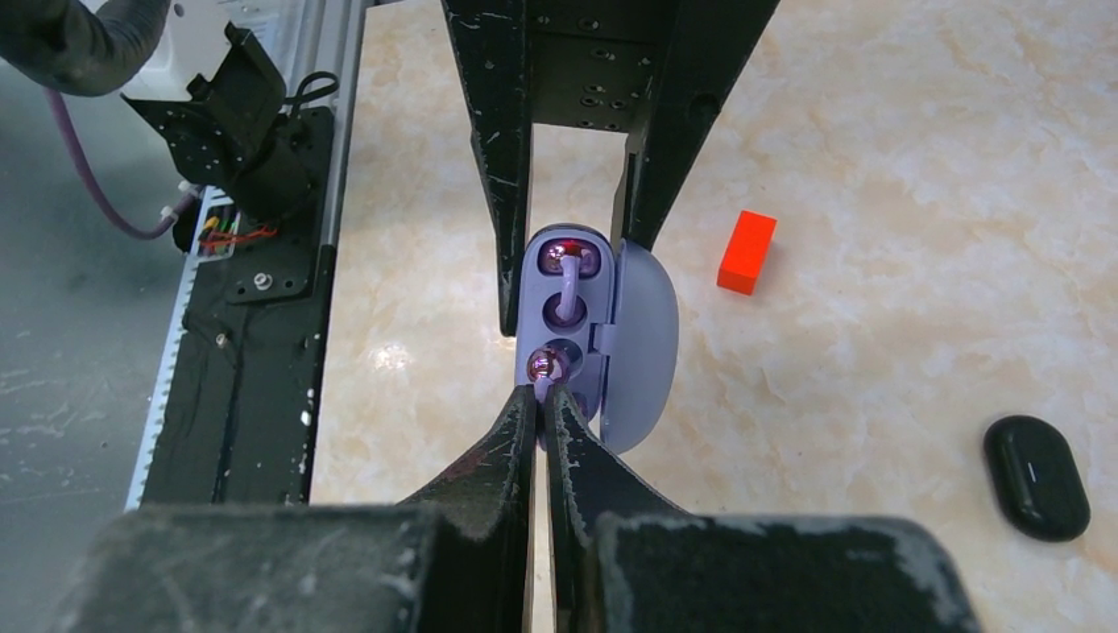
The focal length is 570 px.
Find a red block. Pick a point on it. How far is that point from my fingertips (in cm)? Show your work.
Where the fingertips would meet: at (544, 399), depth ≈ 14.9 cm
Red block: at (742, 260), depth ≈ 37.7 cm
Forward = object depth - fingertip depth = 37.7 - 14.9 = 22.8 cm
Right of the fingertips ≈ 12.5 cm
Down from the fingertips ≈ -6.0 cm
Total distance = sqrt(forward^2 + right^2 + down^2) = sqrt(22.8^2 + 12.5^2 + (-6.0)^2) = 26.7 cm
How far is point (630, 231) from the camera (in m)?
0.163
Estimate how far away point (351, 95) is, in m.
0.541
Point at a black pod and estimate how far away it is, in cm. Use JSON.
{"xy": [1038, 484], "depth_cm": 29.9}
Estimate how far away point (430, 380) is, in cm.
40.1
